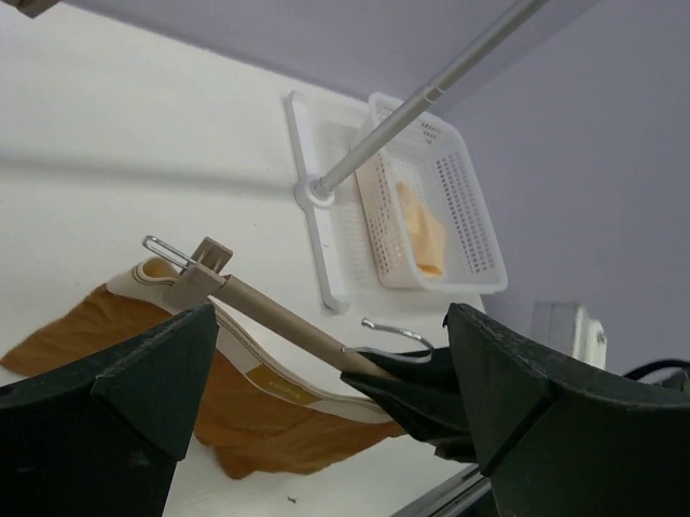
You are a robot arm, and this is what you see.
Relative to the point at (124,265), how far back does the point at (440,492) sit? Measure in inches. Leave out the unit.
6.8
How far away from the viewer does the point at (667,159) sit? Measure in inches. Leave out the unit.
26.6
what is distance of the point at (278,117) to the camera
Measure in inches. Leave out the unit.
26.4
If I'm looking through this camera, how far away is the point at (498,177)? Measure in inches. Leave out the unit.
35.3
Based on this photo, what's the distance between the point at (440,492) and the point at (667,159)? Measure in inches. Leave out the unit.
25.0
